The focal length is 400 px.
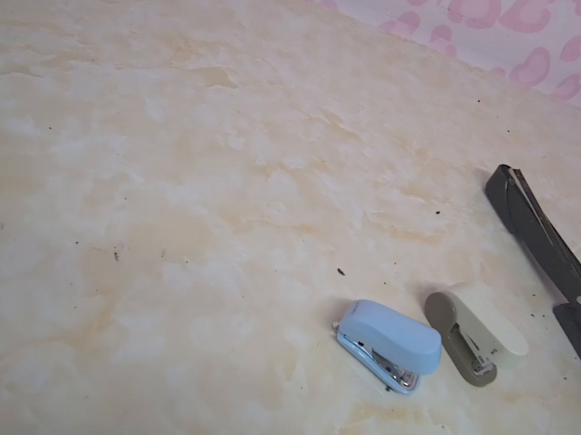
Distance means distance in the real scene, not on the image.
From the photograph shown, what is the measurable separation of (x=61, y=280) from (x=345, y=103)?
308 millimetres

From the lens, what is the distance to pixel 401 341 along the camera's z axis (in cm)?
22.2

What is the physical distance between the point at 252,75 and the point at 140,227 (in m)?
0.204

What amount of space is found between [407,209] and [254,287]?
166 mm

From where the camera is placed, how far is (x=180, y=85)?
0.362 meters

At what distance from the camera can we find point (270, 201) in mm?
309

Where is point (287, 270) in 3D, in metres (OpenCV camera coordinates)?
(-0.002, 0.035, 0.273)

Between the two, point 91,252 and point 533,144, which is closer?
point 91,252

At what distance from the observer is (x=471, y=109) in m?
0.515

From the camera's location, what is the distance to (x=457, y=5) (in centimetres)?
59.0

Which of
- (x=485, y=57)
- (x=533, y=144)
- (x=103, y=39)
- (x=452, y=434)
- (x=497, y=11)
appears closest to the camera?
(x=452, y=434)

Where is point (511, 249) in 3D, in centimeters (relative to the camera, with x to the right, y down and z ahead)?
(20.6, 2.9, 36.4)

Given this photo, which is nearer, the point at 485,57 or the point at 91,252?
the point at 91,252

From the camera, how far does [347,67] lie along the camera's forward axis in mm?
477

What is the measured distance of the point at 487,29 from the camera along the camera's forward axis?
0.610 meters

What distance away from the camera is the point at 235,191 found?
0.304 m

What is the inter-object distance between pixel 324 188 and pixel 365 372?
148mm

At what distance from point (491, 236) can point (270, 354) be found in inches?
9.84

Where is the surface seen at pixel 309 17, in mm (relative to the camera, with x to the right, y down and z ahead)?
(25, -228, 527)

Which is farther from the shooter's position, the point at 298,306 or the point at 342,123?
the point at 342,123

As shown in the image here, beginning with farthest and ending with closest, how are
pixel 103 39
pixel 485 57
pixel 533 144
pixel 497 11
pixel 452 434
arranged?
1. pixel 485 57
2. pixel 497 11
3. pixel 533 144
4. pixel 103 39
5. pixel 452 434

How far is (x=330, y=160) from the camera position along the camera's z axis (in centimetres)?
36.2

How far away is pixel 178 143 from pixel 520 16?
54.5cm
